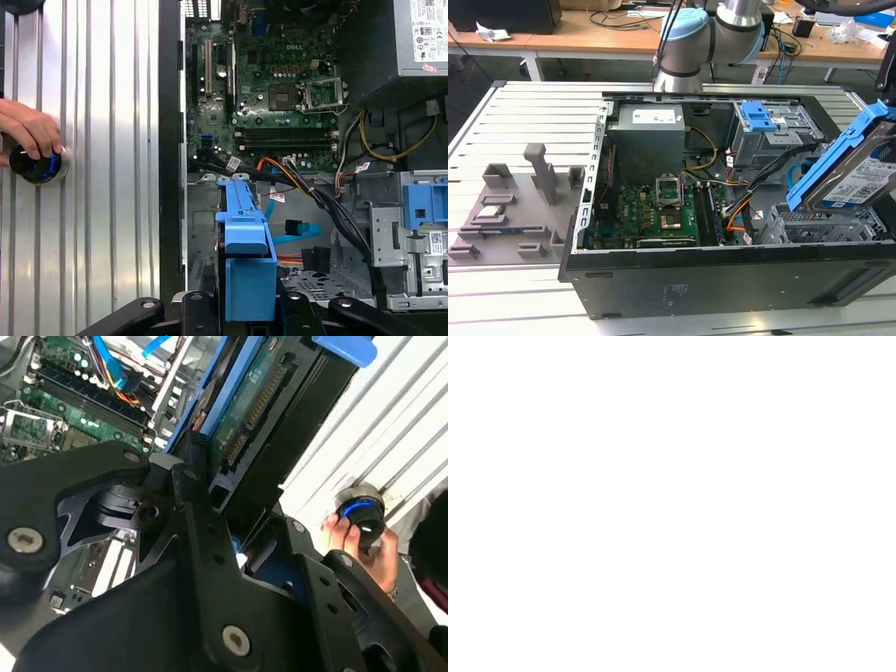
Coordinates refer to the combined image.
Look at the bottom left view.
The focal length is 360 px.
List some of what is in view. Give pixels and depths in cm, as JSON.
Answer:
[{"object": "disk", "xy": [260, 407], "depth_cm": 11.8}]

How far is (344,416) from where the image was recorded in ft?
1.45

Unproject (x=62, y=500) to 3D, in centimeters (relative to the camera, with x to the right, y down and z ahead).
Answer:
(-3.8, -0.1, 8.0)

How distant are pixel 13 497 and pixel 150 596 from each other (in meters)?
0.04

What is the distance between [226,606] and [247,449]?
0.06 metres

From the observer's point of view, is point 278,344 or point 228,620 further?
point 278,344

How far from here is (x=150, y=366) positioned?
342 mm

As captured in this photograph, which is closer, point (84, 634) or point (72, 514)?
point (84, 634)

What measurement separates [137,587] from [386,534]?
0.50 meters

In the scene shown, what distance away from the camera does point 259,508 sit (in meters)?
0.13

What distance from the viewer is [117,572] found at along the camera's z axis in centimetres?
49.5

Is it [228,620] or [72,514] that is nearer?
[228,620]

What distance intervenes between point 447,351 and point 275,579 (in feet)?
1.35

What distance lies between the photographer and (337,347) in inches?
4.02

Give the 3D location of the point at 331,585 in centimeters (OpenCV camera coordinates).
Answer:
(2.8, 2.2, 9.7)

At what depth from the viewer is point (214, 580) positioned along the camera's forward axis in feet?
0.25

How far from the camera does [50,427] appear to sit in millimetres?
420

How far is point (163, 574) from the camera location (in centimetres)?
8.1
